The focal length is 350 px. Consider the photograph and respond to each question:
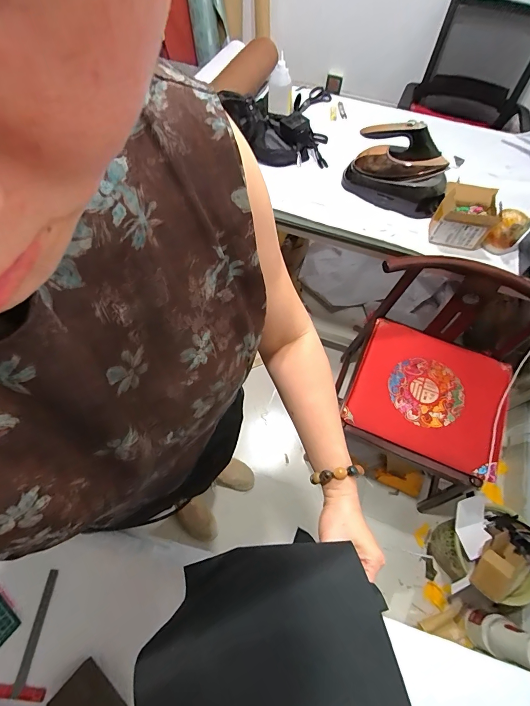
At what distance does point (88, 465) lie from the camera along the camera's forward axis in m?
0.23

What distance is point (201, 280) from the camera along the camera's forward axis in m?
0.26

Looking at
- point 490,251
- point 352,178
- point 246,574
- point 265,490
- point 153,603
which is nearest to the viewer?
point 246,574

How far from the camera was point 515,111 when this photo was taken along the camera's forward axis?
1.66m

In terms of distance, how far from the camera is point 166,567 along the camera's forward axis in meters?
0.60

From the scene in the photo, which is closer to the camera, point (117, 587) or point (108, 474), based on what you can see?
point (108, 474)

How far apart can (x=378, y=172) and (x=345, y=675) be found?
1.10m

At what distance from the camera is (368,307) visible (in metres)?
1.69

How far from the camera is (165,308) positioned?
23.6 centimetres

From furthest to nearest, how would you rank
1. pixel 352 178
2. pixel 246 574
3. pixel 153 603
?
pixel 352 178, pixel 153 603, pixel 246 574

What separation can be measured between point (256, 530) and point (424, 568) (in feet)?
1.99

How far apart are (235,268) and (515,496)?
1.53 m

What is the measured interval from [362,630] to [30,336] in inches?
13.27

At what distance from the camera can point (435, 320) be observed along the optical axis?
110.3cm

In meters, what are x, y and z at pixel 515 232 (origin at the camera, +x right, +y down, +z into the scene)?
(0.654, -0.314, 0.901)

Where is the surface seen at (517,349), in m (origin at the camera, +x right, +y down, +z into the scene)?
(0.938, -0.014, 1.282)

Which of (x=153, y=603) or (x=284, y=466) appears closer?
(x=153, y=603)

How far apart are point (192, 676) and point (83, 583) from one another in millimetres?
427

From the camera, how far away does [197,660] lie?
29.3 centimetres

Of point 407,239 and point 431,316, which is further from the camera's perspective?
point 431,316

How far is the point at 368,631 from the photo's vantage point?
292 mm

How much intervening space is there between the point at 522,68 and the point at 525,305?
3.697 feet

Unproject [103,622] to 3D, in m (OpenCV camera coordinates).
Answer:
(-0.268, 0.449, 0.576)
